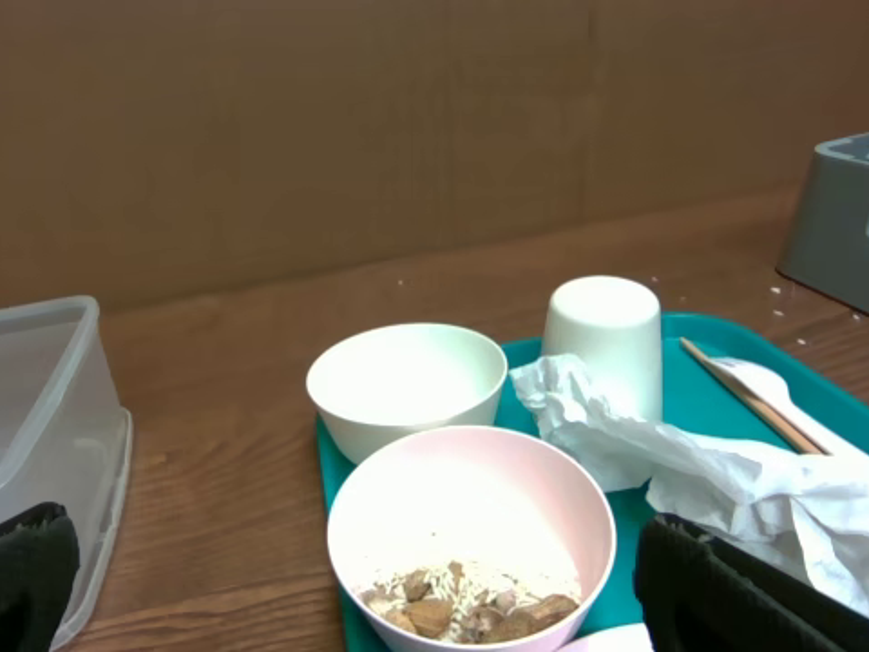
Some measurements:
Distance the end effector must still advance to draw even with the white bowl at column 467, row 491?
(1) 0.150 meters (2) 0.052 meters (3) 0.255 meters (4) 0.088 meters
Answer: (1)
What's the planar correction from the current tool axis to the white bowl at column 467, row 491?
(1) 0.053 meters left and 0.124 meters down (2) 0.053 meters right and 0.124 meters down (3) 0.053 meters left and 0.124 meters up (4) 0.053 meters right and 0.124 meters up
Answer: (2)
